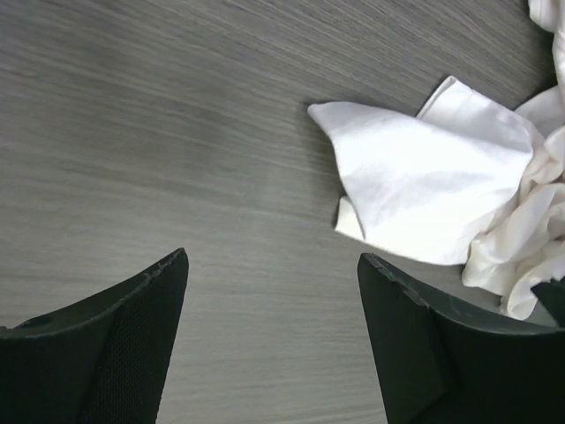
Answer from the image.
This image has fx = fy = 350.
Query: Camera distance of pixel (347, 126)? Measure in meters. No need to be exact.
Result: Around 0.21 m
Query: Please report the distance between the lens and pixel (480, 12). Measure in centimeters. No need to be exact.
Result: Around 26 cm
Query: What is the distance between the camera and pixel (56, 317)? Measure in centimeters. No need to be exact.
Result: Around 8 cm
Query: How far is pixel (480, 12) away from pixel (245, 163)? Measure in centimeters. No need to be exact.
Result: Around 21 cm
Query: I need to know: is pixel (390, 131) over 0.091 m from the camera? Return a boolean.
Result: True
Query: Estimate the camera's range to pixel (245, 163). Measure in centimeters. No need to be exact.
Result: Around 22 cm
